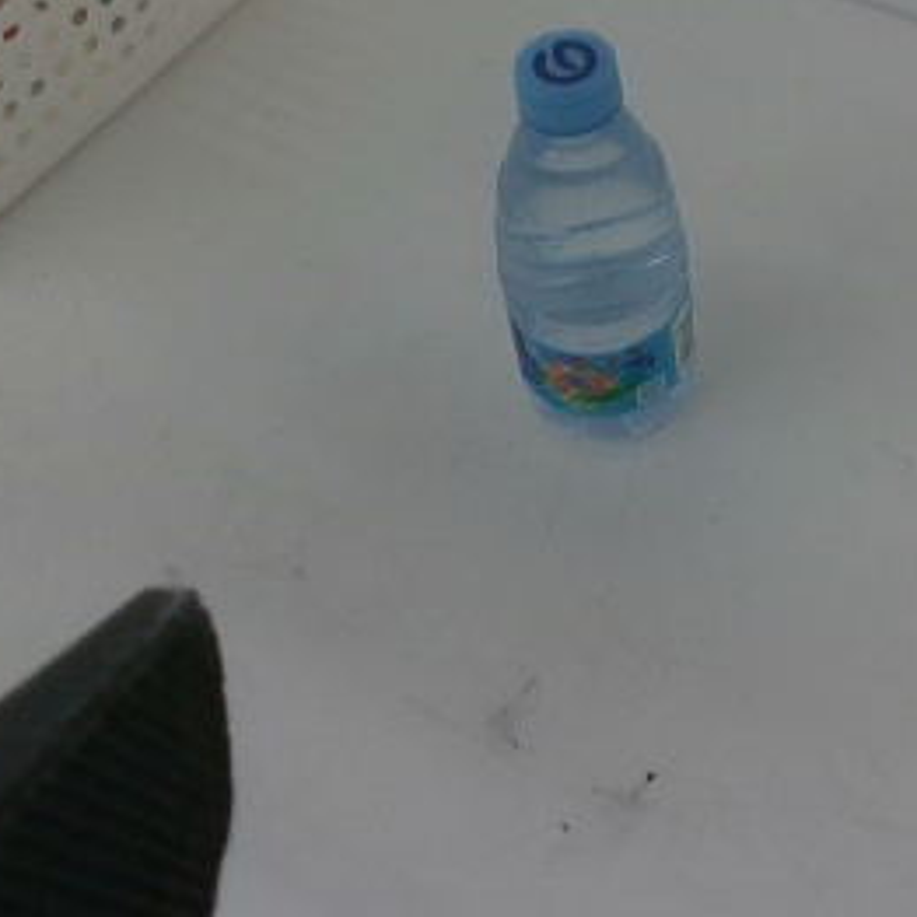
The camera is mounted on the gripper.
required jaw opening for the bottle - 59 millimeters
